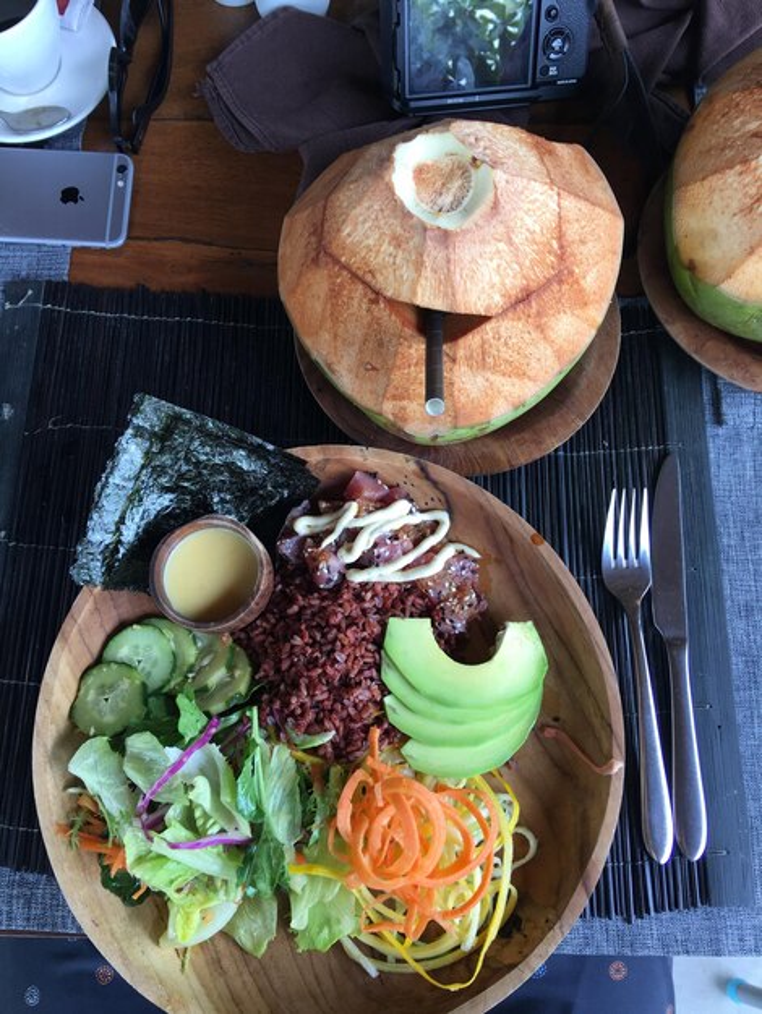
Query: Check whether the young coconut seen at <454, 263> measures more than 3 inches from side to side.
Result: Yes
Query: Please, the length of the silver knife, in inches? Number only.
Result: 8.0
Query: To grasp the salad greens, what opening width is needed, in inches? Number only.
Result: 4.3
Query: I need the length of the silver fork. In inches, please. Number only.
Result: 7.6
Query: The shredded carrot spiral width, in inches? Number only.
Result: 3.1
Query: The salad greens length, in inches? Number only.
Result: 6.1
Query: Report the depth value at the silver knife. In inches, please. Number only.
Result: 28.0
